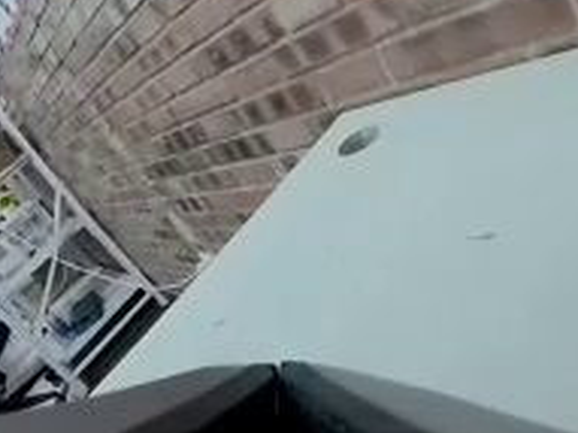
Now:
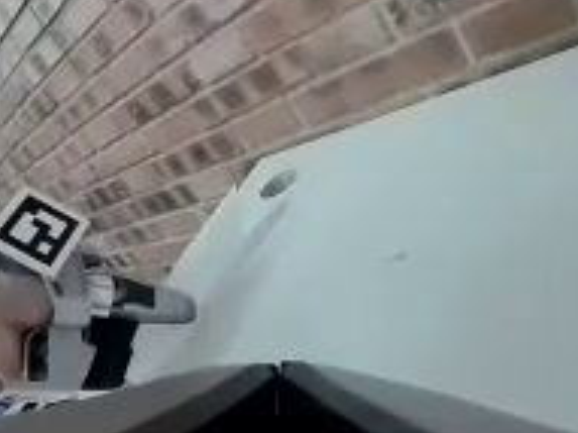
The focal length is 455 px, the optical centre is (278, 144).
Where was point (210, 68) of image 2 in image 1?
[294, 13]
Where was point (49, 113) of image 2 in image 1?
[131, 55]
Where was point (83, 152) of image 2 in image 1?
[162, 96]
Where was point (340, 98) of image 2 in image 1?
[433, 52]
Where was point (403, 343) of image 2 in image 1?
[479, 334]
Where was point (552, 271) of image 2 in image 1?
out of view
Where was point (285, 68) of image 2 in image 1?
[374, 17]
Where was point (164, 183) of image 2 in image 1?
[242, 130]
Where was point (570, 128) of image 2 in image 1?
out of view
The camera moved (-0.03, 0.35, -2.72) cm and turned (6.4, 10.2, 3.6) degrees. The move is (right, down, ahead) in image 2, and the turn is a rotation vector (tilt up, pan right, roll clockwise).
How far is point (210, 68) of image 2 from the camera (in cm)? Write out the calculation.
Same point in image 1: (294, 13)
Lens distortion: small
With the camera's turn undone = (294, 13) rotated by (-6.4, -10.2, -3.6) degrees = (207, 67)
Parallax in x = 207 − 210 = -3 px, too small to triangulate
Depth by eye ≈ 64.9 cm
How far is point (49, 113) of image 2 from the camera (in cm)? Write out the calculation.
Same point in image 1: (131, 55)
Lens distortion: too large to triangulate
Depth by eye ≈ 92.0 cm
